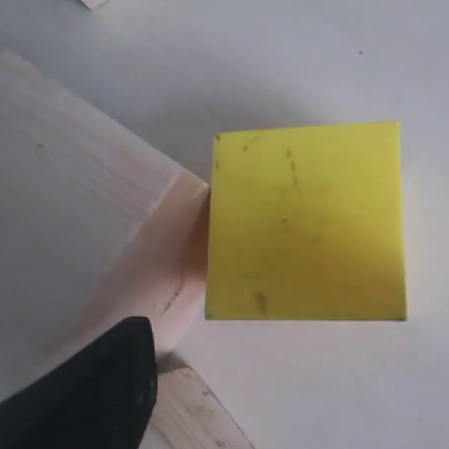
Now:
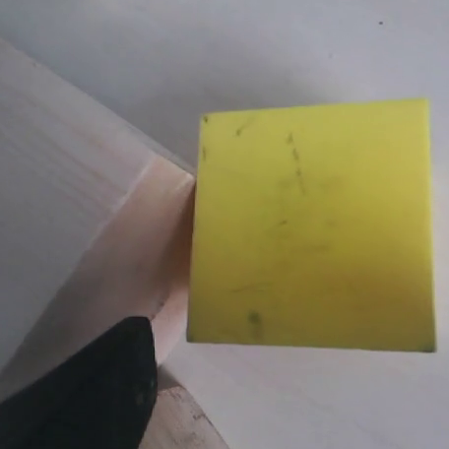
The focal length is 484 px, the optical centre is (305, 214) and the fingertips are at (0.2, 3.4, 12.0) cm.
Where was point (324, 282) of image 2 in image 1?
[318, 264]
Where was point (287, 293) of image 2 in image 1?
[288, 275]
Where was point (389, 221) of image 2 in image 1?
[369, 215]
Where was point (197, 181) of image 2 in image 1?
[211, 188]
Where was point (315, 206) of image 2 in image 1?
[310, 206]
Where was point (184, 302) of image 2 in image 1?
[199, 289]
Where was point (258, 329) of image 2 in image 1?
[263, 307]
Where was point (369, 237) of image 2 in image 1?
[353, 229]
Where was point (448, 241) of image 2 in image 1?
[419, 234]
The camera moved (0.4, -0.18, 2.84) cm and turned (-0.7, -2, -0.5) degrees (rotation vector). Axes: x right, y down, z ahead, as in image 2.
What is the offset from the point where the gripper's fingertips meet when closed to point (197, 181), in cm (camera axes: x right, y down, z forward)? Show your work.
Match in image 1: (211, 188)
Lens distortion: small
With the camera's turn undone = (211, 188) rotated by (0.7, 2, 0.5) degrees = (229, 182)
Disparity in x = 229 - 197 = 32 px
Pixels from centre = 229 - 305 = -76 px
Depth = (focal length · move right - pixels from centre · move ahead) / disparity = (484 · 0.4 - (-76) · 2.84) / 32 = (193.6 - (-215.84)) / 32 = 409.44 / 32 = 12.8 cm
Right of the camera = (x - centre x) · depth / focal length = (197 - 305) · 12.8 / 484 = -2.9 cm
Down from the camera = (y - centre y) · depth / focal length = (181 - 214) · 12.8 / 484 = -0.9 cm
From the fingertips = (right, down, depth) - fingertips = (-2.9, -0.9, 12.8) - (0.2, 3.4, 12.0) = (-3.1, -4.3, 0.8) cm
Between the fingers? no
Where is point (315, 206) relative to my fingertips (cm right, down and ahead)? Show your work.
Match in image 1: (310, 206)
Lens distortion: small
With the camera's turn undone = (310, 206) rotated by (0.7, 2, 0.5) degrees = (327, 200)
Disparity in x = 327 - 315 = 12 px
Pixels from centre = 327 - 305 = 22 px
Depth = (focal length · move right - pixels from centre · move ahead) / disparity = (484 · 0.4 - 22 · 2.84) / 12 = (193.6 - 62.48) / 12 = 131.12 / 12 = 10.9 cm
Right of the camera = (x - centre x) · depth / focal length = (315 - 305) · 10.9 / 484 = 0.2 cm
Down from the camera = (y - centre y) · depth / focal length = (206 - 214) · 10.9 / 484 = -0.2 cm
From the fingertips = (right, down, depth) - fingertips = (0.2, -0.2, 10.9) - (0.2, 3.4, 12.0) = (0.0, -3.6, -1.1) cm
Between the fingers? no
